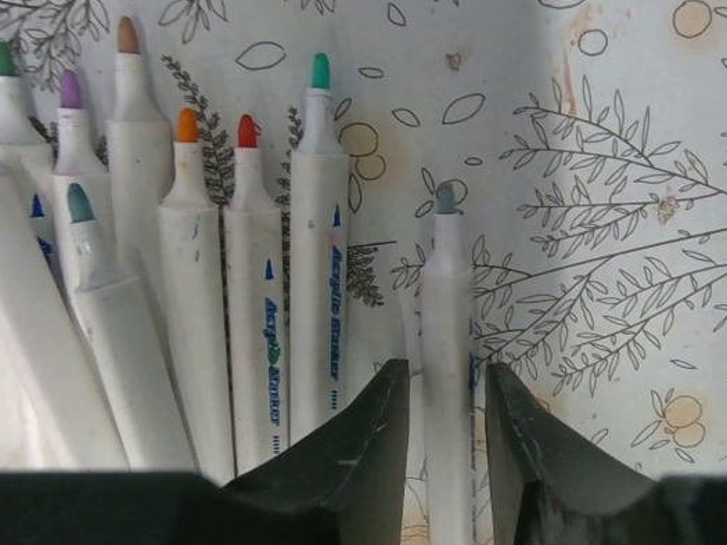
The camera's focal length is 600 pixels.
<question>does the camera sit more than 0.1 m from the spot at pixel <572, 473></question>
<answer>no</answer>
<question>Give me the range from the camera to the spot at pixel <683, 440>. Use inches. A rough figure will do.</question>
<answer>6 in</answer>
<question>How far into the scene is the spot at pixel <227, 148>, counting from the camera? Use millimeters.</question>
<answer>142 mm</answer>
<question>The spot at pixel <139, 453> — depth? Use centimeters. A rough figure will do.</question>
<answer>14 cm</answer>
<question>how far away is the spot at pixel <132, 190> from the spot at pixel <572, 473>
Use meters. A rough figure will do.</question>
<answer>0.11 m</answer>
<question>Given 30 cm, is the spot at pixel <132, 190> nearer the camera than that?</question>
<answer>yes</answer>
